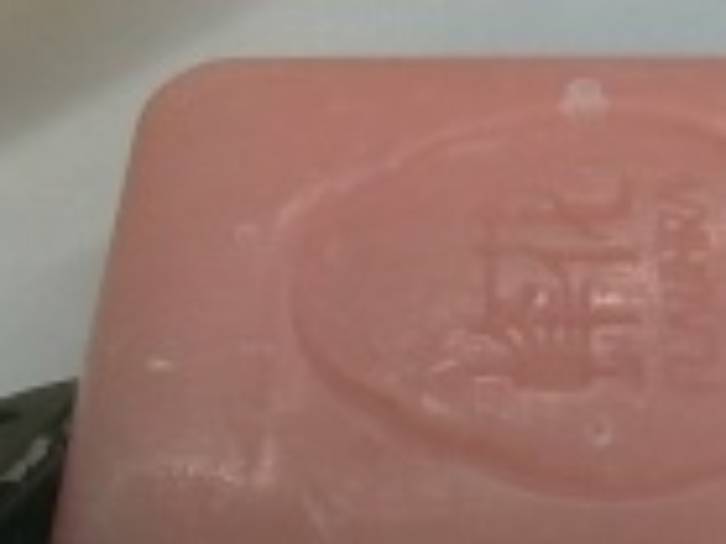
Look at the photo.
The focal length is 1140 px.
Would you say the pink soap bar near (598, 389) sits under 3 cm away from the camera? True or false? false
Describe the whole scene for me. A pink bar with rounded corners fills most of the blurry close-up, and it looks like soap. Its face has a curved, oval-like outline with stamped markings inside. Behind it is a pale background, and something dark shows at the lower left edge.
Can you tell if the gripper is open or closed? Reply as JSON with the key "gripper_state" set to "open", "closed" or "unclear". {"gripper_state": "unclear"}
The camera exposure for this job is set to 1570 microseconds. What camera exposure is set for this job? 1570 microseconds
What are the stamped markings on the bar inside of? A curved, oval-like outline
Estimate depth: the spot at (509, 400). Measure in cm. 7.4 cm
